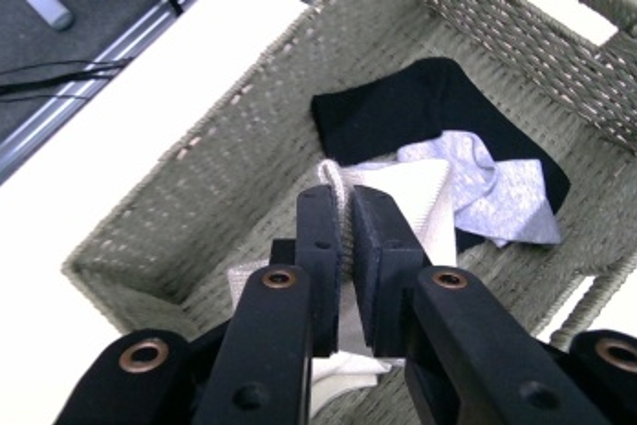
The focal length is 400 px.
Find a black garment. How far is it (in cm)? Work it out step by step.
Location: (390, 114)
Endpoints: (322, 95), (535, 142)
Apparent size = √((535 - 322)² + (142 - 95)²) = 218 px
Physical size ≈ 19.6 cm
Depth = focal length × physical size / apparent size = 400 × 19.6 / 218 = 36.0 cm
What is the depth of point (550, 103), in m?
0.365
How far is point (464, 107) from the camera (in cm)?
36.3
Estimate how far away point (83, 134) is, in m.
0.403
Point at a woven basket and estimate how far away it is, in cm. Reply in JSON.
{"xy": [604, 101], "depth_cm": 32.7}
